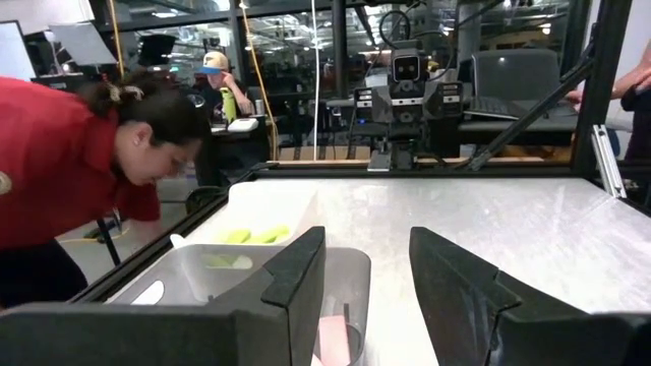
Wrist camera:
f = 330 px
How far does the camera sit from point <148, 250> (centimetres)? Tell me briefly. The camera is 47 cm from point <148, 250>.
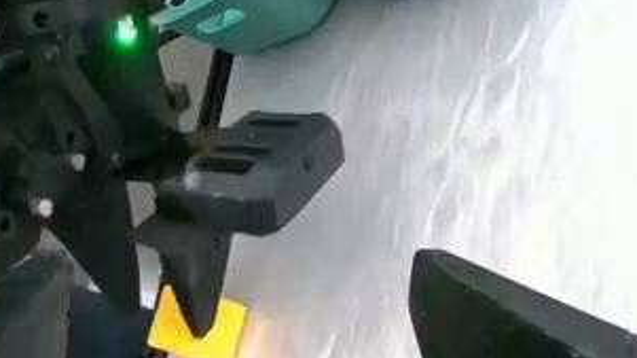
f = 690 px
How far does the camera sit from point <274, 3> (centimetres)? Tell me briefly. The camera is 35 cm from point <274, 3>.
